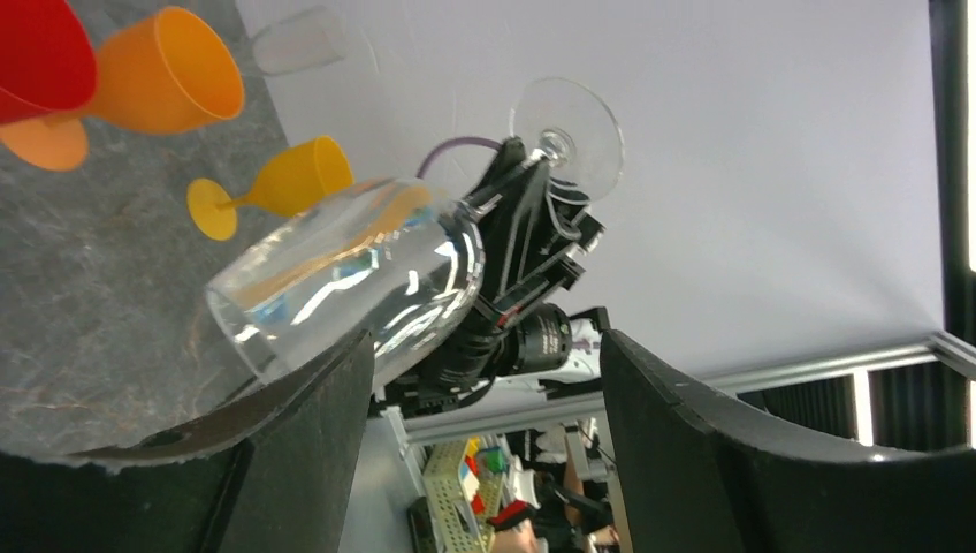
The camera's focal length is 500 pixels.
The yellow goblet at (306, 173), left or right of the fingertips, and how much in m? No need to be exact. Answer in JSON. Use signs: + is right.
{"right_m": -0.19}
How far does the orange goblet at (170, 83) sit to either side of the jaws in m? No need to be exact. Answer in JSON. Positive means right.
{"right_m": -0.23}
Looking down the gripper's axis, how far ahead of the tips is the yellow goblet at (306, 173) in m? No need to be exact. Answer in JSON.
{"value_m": 0.34}
